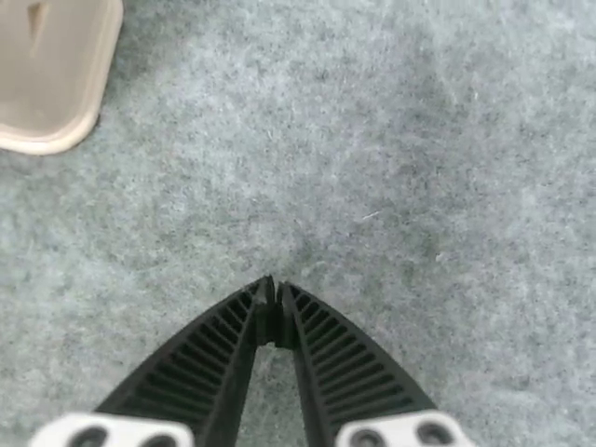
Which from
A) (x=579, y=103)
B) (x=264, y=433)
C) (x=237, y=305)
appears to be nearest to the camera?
(x=237, y=305)

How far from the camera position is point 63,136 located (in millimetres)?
143

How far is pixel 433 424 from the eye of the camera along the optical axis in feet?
0.248

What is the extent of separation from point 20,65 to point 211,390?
0.098 meters

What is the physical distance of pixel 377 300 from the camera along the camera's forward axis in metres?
0.156

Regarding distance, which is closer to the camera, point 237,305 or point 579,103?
point 237,305

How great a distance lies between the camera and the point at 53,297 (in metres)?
0.138

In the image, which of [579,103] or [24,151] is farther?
[579,103]

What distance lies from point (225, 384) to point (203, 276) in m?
0.064

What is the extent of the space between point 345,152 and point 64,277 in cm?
10.8

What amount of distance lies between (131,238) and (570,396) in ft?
0.575

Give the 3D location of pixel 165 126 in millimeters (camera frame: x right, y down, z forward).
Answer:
(-52, -35, 153)

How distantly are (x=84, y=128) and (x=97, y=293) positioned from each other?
0.187ft

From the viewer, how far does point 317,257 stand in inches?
6.08

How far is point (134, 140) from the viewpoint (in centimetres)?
15.0

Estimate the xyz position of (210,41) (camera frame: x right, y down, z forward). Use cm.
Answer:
(-3.7, -6.9, 16.0)

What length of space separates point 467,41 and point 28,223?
0.595 ft

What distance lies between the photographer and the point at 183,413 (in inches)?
3.17

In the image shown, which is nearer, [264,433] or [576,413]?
[264,433]

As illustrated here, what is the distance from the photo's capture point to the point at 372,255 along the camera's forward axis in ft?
0.519

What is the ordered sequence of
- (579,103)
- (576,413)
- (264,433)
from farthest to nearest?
(579,103), (576,413), (264,433)

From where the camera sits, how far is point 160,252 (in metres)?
0.146

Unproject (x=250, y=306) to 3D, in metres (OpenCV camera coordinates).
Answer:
(-0.016, 0.023, 0.118)
